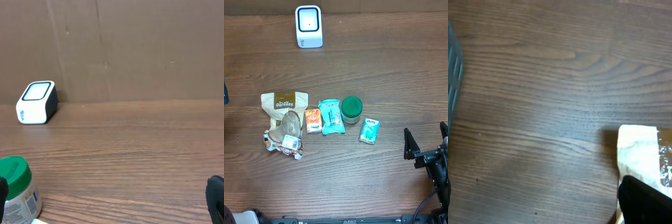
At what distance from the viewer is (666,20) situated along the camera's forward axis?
12.67 inches

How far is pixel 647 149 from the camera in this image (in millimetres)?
245

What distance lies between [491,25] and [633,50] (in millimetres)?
208

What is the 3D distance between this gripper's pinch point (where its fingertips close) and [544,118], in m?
0.186

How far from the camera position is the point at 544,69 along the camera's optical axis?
0.285 meters

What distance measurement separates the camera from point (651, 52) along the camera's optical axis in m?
0.312

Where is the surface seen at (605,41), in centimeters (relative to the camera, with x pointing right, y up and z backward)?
(6.4, 10.1, -30.3)

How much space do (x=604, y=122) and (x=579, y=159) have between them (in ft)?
0.205

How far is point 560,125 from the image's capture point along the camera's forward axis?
280 mm

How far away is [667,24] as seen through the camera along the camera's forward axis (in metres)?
0.321

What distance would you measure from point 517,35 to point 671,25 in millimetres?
228

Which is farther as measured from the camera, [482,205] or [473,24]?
[473,24]

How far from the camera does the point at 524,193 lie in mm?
263

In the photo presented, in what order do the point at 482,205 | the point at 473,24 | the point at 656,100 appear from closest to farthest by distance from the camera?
the point at 482,205
the point at 473,24
the point at 656,100

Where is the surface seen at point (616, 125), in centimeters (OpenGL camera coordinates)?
(7.7, -1.9, -29.2)

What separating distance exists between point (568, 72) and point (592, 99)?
51 mm

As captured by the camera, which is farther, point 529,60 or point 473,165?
point 529,60

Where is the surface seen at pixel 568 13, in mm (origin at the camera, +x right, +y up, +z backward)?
(13, 145, -300)

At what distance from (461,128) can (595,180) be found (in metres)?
0.194

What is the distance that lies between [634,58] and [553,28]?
0.124 meters

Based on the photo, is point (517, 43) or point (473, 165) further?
point (517, 43)

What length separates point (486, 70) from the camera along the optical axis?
27.2 centimetres

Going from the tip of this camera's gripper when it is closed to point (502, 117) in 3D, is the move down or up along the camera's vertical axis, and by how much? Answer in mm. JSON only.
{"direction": "up", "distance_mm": 27}

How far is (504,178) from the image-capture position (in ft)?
0.857

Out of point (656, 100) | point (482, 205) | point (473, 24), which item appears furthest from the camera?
point (656, 100)

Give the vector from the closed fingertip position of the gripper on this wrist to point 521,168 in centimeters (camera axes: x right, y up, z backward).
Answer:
(-3.8, -4.1, -17.2)

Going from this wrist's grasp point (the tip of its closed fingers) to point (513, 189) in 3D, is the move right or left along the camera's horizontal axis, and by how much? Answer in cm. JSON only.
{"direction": "left", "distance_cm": 4.8}
